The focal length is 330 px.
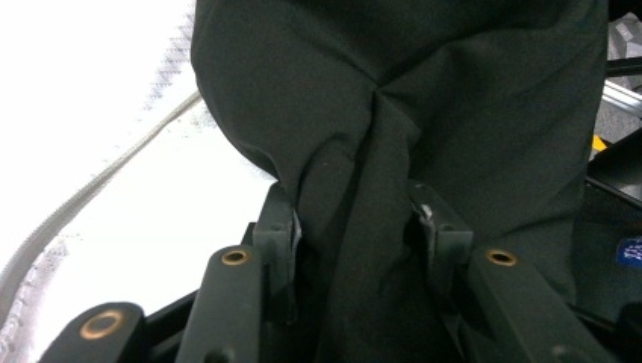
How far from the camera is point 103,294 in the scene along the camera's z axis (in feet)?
0.38

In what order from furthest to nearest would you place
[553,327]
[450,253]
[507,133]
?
[507,133] → [450,253] → [553,327]

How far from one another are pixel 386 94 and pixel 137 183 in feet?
0.33

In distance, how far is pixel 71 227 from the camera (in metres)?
0.12

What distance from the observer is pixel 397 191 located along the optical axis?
0.271 ft

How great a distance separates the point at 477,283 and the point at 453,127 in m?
0.06

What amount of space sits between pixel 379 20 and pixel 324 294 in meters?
0.08

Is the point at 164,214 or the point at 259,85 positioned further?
the point at 164,214

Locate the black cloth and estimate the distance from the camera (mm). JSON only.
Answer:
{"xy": [394, 152], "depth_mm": 87}

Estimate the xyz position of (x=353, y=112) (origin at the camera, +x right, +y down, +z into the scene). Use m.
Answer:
(0.009, -0.019, 0.090)

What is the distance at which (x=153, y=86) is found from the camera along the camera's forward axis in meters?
0.14

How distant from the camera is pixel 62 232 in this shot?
4.68 inches

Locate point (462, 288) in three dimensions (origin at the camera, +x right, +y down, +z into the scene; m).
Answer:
(0.030, 0.022, 0.069)

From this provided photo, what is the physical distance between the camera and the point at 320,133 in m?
0.09

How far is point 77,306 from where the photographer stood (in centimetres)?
11.3

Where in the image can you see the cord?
(91, 188)

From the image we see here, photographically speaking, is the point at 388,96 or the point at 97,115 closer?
the point at 388,96

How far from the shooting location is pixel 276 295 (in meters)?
0.08
